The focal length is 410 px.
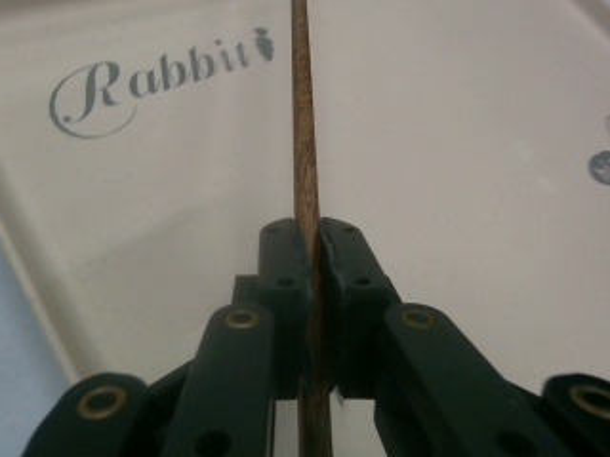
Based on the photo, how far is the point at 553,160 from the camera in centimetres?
22.4

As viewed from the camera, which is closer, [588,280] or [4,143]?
[4,143]

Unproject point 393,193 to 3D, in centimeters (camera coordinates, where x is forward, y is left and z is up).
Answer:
(17.4, -3.6, 1.5)

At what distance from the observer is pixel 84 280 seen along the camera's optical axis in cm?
11.6

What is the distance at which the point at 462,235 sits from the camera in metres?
0.179

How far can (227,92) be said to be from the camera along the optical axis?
16.5 centimetres

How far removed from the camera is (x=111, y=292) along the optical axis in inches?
4.65

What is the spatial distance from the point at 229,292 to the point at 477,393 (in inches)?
3.53

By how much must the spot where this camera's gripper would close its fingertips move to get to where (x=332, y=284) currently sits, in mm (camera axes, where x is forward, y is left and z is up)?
(-29, -6, -5)

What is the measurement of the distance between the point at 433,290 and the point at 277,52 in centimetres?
12.1

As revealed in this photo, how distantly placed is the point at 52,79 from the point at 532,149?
8.74 inches

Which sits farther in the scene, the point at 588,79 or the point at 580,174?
the point at 588,79

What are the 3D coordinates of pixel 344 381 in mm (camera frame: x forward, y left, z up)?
(79, -7, -29)

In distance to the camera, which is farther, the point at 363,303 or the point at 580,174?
the point at 580,174

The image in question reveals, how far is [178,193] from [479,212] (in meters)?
0.129

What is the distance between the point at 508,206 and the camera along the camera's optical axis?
19.6 cm

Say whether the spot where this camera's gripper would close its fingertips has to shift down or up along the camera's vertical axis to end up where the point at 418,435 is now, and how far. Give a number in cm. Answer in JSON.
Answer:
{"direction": "down", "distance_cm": 2.3}

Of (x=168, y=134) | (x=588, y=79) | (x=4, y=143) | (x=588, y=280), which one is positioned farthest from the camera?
(x=588, y=79)

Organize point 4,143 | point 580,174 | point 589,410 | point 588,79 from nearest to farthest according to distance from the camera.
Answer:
point 589,410 → point 4,143 → point 580,174 → point 588,79

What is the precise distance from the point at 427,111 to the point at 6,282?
186 mm

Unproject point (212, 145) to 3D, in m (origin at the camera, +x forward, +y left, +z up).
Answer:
(0.152, 0.035, 0.031)

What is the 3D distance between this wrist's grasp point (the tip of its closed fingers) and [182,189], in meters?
0.054

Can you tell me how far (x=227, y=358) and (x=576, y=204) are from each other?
0.214 meters

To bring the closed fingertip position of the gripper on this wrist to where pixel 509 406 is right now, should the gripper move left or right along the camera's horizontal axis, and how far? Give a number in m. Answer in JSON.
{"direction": "right", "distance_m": 0.025}

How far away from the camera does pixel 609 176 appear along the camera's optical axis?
23.5 centimetres

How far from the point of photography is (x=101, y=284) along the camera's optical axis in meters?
0.118

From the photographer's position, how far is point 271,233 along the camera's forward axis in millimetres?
101
